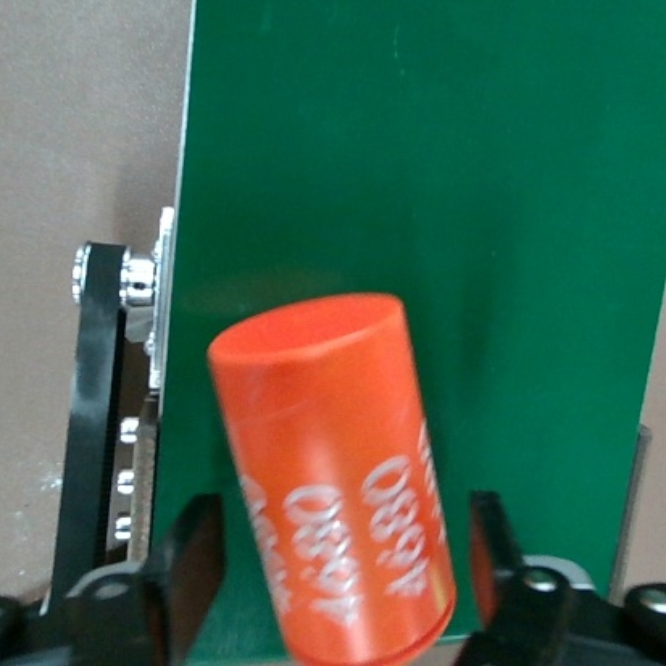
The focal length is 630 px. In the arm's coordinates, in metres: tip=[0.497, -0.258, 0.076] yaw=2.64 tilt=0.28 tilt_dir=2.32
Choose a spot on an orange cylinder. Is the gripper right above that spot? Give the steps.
Orange cylinder: at (334, 479)
Going straight down, the gripper lands at: (348, 522)
Error right in the picture ≈ -0.008 m
Error up in the picture ≈ 0.027 m
Picture right, in the arm's axes = (cos(yaw), sin(yaw)) = (cos(2.64), sin(2.64)) = (-0.877, 0.481)
Picture up, in the arm's axes = (-sin(yaw), cos(yaw)) = (-0.481, -0.877)
Move = error right × picture right + error up × picture up = -0.008 × (-0.877, 0.481) + 0.027 × (-0.481, -0.877) = (-0.006, -0.028) m
New position = tip + move = (0.497, -0.258) + (-0.006, -0.028) = (0.491, -0.286) m
Distance to move = √((-0.006)² + (-0.028)²) = 0.029 m
Lined up (within 0.02 m)? 0.029 ≥ 0.02, so no
